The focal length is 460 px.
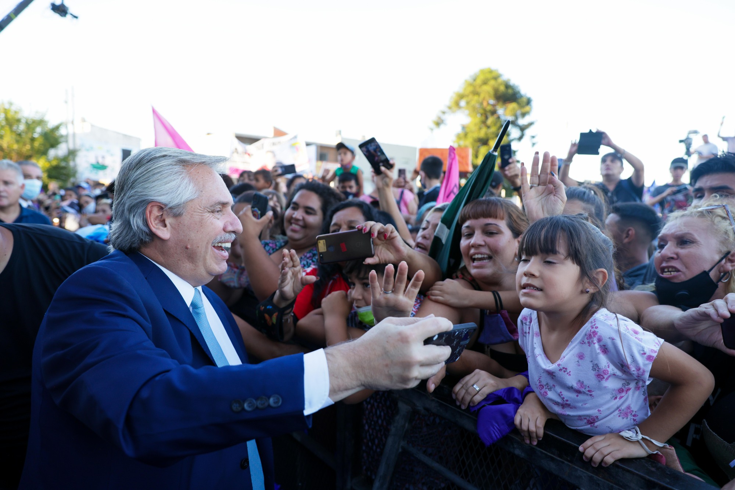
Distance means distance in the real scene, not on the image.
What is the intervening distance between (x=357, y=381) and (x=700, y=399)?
131 cm

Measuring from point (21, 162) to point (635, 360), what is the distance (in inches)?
388

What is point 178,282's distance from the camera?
176cm

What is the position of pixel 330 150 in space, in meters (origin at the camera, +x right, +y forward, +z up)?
(-3.33, 42.06, 8.65)

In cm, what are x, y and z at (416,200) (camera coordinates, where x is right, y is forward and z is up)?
(77, 720, 69)

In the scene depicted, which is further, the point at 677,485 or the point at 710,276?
the point at 710,276

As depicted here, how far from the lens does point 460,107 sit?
100 ft

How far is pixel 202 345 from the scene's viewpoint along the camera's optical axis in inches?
66.5

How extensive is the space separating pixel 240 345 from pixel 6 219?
13.0ft

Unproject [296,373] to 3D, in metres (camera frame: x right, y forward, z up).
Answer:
(-0.18, 1.17, -0.33)

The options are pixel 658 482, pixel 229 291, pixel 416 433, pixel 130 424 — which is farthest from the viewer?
pixel 229 291

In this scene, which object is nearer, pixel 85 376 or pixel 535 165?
pixel 85 376

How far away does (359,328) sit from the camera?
2.62 m

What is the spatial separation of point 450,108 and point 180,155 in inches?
1228

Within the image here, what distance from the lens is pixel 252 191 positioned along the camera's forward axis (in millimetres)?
5547

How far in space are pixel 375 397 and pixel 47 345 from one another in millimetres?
1463

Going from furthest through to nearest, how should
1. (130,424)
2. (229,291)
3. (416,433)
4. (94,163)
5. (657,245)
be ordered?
1. (94,163)
2. (229,291)
3. (657,245)
4. (416,433)
5. (130,424)

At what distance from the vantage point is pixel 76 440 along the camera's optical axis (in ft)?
4.64

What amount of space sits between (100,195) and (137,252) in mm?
11199

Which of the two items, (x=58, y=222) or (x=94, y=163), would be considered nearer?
(x=58, y=222)

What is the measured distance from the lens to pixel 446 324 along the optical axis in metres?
1.29

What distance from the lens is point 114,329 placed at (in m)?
1.27

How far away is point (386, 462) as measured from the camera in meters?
2.04
